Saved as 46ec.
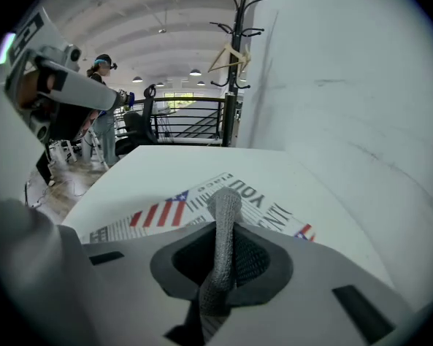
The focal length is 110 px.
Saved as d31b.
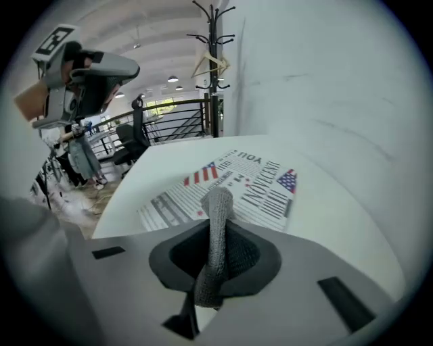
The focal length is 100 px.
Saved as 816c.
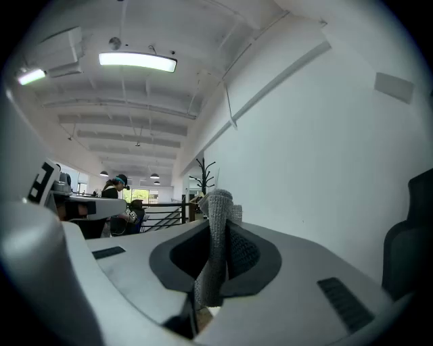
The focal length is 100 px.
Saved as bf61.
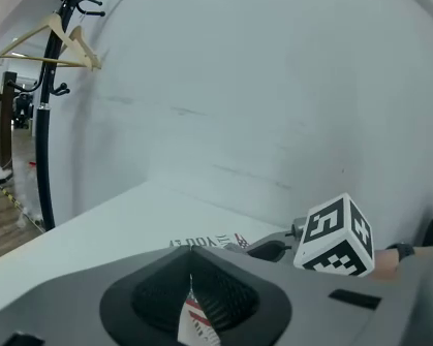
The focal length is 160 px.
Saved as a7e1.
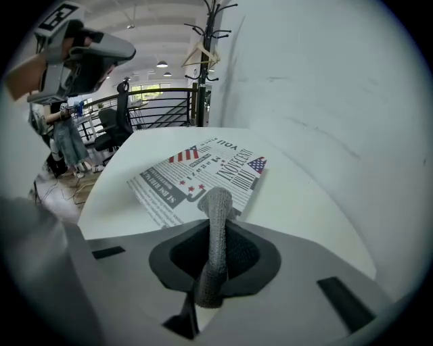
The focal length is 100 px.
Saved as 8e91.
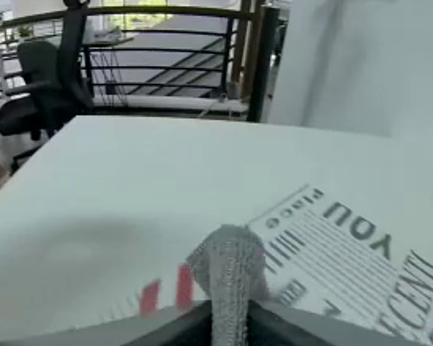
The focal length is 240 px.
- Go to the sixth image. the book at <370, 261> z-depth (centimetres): 13.8
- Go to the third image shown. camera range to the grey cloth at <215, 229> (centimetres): 8.7
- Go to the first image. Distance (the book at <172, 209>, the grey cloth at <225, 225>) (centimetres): 7.7
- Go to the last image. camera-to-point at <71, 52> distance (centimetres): 114.3
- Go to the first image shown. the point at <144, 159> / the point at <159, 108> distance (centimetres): 186.8
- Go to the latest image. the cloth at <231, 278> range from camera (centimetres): 9.2
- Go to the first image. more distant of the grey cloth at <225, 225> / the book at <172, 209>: book
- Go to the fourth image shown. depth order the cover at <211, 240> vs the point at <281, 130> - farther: point at <281, 130>
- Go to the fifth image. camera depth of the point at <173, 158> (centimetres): 20.0
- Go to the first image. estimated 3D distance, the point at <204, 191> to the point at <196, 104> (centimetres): 285.7
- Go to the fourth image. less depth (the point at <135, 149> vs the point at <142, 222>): point at <142, 222>
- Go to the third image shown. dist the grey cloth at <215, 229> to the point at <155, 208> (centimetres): 362.7
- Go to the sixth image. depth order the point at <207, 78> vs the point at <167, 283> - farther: point at <207, 78>
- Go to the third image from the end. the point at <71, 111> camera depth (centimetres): 52.6
